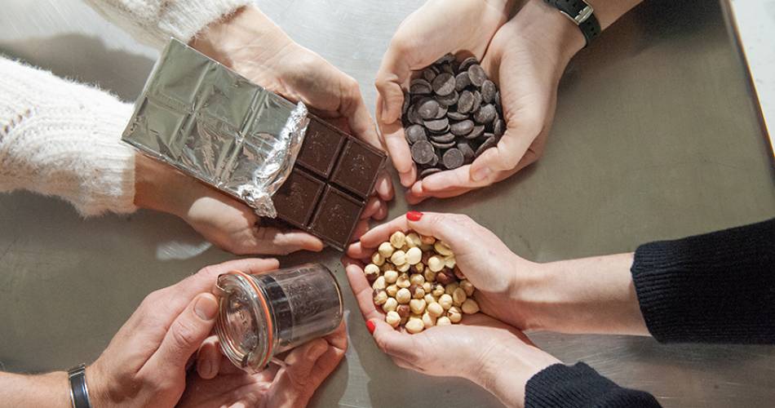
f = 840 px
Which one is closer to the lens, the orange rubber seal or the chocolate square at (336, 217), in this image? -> orange rubber seal
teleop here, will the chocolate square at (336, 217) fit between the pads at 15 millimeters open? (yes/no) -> no
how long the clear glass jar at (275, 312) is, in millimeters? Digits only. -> 90
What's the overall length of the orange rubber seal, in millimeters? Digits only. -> 58
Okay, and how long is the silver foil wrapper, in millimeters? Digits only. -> 121
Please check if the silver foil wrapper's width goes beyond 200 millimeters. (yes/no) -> no
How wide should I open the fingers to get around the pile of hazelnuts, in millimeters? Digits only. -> 75
